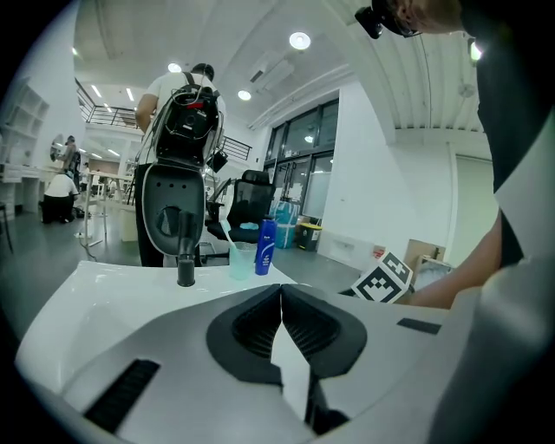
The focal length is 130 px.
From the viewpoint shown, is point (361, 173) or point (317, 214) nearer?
point (361, 173)

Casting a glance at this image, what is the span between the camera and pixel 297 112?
11.954 feet

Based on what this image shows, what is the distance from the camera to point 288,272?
150.0 centimetres

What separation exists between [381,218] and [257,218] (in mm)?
1982

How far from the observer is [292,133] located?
409.9 cm

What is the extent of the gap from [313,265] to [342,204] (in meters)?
1.35

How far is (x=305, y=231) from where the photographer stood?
8.428 ft

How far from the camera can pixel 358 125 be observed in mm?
2126

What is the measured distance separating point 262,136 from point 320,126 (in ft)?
8.37

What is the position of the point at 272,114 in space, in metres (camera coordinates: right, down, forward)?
(-0.218, -4.049, 4.121)

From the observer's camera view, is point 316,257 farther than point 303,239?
No

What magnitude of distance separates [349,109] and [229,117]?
178.42 inches

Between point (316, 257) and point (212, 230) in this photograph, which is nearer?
point (212, 230)

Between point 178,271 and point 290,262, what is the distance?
1694mm

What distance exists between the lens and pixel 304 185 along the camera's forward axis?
3479 millimetres

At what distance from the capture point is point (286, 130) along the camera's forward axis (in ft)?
13.97

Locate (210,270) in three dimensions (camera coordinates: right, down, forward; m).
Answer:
(-0.198, 0.145, 0.341)

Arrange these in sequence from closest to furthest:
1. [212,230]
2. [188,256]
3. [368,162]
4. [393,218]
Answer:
[188,256] → [212,230] → [393,218] → [368,162]

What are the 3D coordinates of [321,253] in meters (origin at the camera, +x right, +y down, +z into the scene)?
(0.847, 0.644, 2.485)

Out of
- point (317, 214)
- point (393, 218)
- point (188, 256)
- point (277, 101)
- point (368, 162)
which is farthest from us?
point (277, 101)

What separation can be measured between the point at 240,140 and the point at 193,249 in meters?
5.98

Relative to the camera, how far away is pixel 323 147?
3030mm

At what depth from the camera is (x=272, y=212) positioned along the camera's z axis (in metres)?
2.51
